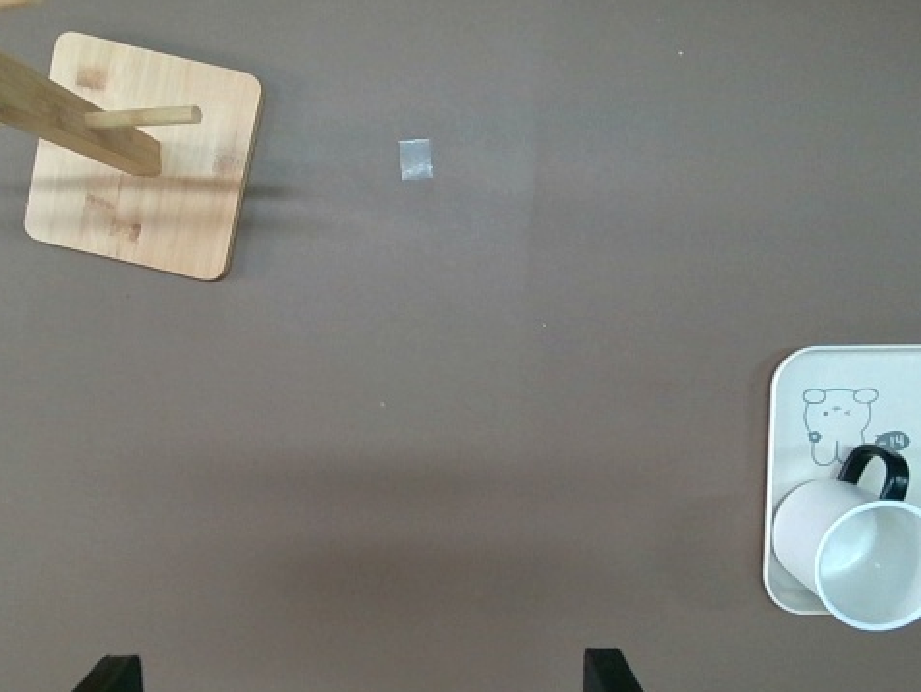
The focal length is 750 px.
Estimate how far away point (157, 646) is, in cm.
62.6
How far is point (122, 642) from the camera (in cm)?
62.6
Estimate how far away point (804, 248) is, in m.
0.581
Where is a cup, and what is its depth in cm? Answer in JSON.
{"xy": [865, 551], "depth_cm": 59.4}
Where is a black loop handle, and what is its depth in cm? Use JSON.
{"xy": [854, 466], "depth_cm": 57.9}
